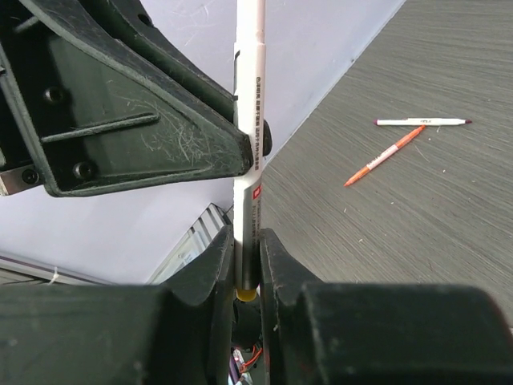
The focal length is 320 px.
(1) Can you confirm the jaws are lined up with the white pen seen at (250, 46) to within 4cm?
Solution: no
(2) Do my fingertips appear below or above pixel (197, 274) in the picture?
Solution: above
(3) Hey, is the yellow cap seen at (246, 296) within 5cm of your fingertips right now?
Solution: yes
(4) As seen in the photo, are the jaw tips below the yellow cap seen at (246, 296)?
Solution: no
